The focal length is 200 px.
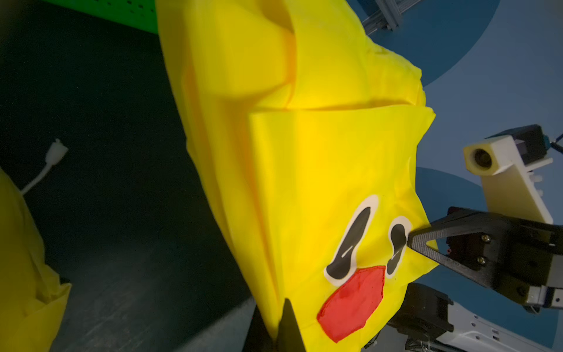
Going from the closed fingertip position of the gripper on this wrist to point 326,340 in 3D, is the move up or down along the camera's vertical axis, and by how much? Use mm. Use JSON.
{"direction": "down", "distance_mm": 53}

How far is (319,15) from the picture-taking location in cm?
7.1

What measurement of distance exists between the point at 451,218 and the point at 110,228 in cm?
32.8

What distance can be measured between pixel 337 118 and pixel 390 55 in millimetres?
88

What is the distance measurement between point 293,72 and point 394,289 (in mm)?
219

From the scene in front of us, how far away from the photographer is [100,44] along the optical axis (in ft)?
0.547

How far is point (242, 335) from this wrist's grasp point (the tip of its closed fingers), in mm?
187

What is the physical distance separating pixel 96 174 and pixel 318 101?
0.182 m

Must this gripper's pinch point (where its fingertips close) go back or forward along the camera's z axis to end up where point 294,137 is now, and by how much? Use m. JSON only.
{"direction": "back", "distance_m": 0.026}

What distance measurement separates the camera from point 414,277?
0.710 ft

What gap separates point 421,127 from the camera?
17.0 centimetres

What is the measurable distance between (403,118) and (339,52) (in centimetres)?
8.2

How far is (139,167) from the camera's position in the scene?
0.582 feet

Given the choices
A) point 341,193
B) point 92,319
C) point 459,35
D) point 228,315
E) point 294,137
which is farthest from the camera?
point 459,35

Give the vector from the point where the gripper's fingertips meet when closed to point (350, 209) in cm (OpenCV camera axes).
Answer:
(4.6, -3.4, 3.1)

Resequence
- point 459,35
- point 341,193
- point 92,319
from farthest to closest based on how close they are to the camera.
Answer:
1. point 459,35
2. point 92,319
3. point 341,193

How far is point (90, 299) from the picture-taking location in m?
0.149

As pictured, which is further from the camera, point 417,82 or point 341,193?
point 417,82

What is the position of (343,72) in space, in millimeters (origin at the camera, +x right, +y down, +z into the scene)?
(29, -46, 88)

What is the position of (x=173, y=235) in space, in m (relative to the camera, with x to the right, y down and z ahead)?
(-0.103, 0.048, 0.192)

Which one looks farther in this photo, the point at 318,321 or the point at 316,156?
the point at 318,321

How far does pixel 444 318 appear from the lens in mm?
344

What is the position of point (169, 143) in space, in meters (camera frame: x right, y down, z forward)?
(-0.110, -0.037, 0.197)

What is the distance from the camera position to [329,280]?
12.7cm

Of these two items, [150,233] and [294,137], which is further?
[150,233]

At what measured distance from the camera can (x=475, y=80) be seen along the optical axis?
523 mm

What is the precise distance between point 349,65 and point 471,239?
0.225m
